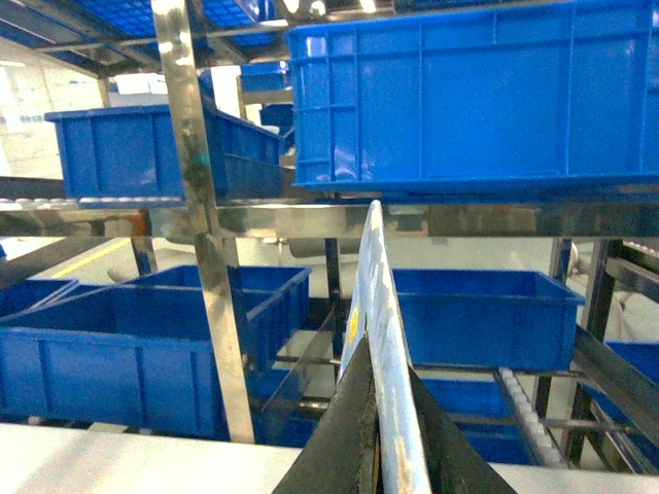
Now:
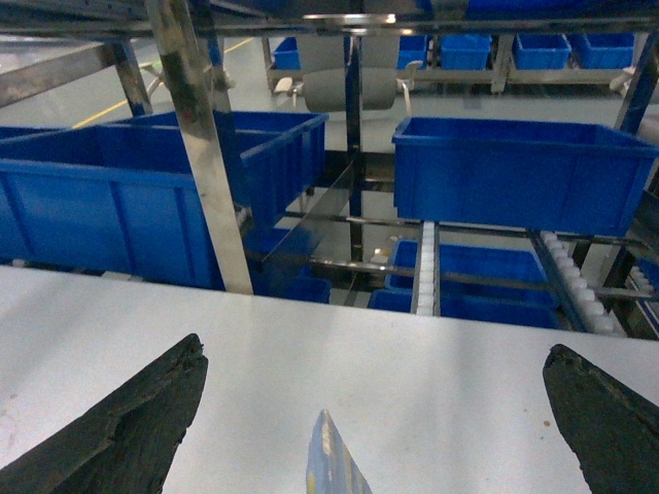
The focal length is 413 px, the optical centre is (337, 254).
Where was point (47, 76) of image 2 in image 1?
[73, 246]
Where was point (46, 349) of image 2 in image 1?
out of view
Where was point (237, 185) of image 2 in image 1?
[245, 354]
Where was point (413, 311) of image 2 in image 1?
hidden
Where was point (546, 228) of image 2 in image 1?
[503, 365]
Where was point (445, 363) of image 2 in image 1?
out of view
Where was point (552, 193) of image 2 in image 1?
[502, 336]
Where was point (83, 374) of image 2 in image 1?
out of view
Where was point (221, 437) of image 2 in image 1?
out of view
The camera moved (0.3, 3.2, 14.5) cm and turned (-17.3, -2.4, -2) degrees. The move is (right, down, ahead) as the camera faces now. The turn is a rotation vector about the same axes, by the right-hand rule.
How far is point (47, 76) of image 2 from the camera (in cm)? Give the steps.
Match in image 1: (73, 246)
Lens distortion: small
With the camera's turn undone = (73, 246) rotated by (17.3, 2.4, 2) degrees = (86, 109)
Disparity in x = 86 − 47 = 39 px
Pixels from centre = 86 − 337 = -251 px
Depth = (focal length × move right − pixels from centre × move ahead) ÷ disparity = (413 × 0.3 − (-251) × 14.5) ÷ 39 = (123.9 − (-3639.5)) ÷ 39 = 3763.4 ÷ 39 = 96.5 cm
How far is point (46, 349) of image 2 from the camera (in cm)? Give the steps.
Match in image 1: out of view, so can't triangulate
Depth ≈ 45.5 cm
